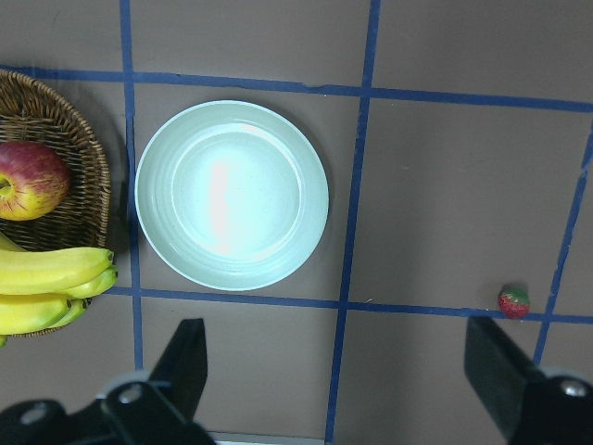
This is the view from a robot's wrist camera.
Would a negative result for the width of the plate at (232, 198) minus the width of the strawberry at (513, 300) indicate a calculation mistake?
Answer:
yes
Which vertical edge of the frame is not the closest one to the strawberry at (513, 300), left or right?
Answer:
left
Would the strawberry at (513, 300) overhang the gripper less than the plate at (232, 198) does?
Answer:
yes
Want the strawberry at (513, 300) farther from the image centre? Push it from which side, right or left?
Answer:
left
